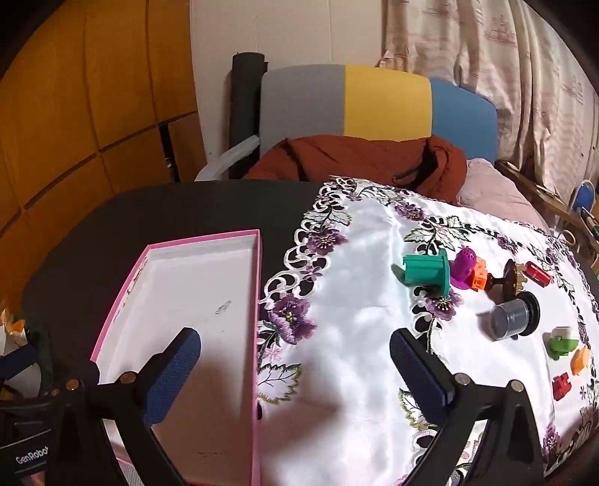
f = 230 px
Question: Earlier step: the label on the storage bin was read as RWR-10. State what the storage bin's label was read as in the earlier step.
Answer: The storage bin's label was read as RWR-10.

Question: How far from the camera would you say the rust-brown garment located at 359,157 is, in meters?
Answer: Seen from the camera, the rust-brown garment located at 359,157 lies at a depth of 0.687 metres.

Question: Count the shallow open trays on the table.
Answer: There is one shallow open tray on the table.

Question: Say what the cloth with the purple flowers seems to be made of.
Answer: It seems to be made of a shiny, satin-like fabric with embroidery.

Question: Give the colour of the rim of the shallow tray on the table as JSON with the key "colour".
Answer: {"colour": "pink"}

